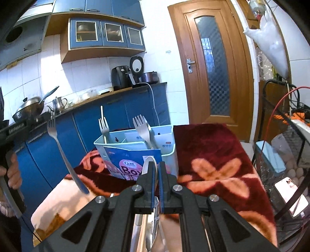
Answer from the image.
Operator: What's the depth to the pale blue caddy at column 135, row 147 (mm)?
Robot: Approx. 226 millimetres
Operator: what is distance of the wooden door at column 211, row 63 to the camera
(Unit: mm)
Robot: Approx. 1071 millimetres
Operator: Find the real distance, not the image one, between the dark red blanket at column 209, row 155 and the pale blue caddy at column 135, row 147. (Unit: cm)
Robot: Approx. 21.2 centimetres
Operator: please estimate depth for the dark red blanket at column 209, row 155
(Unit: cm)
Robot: Approx. 30.9 centimetres
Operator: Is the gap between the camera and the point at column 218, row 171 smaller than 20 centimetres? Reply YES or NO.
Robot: NO
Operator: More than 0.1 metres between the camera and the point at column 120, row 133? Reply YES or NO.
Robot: YES
